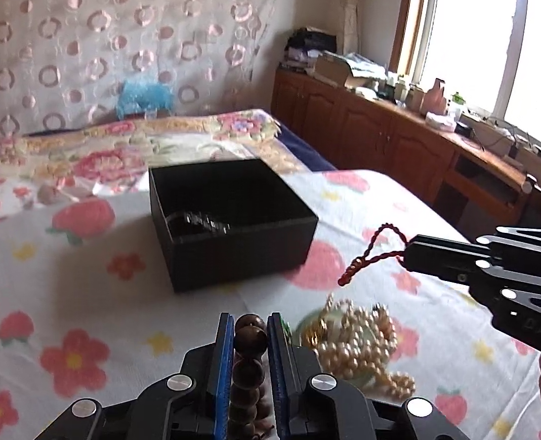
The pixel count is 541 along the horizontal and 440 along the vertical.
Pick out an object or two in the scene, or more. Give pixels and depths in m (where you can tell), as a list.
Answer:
- cord (373, 250)
- pearl necklace (363, 347)
- flowered bedspread (49, 306): 0.202 m
- open black box (232, 225)
- brown wooden bead bracelet (249, 367)

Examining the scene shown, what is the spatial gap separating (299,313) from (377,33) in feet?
7.224

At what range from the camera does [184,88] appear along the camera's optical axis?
6.417 ft

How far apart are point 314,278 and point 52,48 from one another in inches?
80.51

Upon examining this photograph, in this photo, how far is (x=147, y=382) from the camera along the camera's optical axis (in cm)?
17.5

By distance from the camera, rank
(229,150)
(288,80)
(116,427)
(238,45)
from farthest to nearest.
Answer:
(288,80), (238,45), (229,150), (116,427)

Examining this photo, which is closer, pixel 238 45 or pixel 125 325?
pixel 125 325

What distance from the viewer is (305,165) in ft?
3.973

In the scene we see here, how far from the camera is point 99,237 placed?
283 mm

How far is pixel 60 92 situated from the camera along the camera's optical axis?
1.523 metres

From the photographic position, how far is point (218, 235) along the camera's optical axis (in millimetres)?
226

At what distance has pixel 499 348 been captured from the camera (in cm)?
24.1

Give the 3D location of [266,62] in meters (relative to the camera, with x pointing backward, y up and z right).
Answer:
(-2.123, 1.185, -0.015)

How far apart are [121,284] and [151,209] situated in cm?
11.0

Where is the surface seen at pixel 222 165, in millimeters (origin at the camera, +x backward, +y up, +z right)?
(-334, 60, -51)

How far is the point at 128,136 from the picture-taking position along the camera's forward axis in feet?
3.904

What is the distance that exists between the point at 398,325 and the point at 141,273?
0.770ft

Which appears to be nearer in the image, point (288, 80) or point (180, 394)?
point (180, 394)
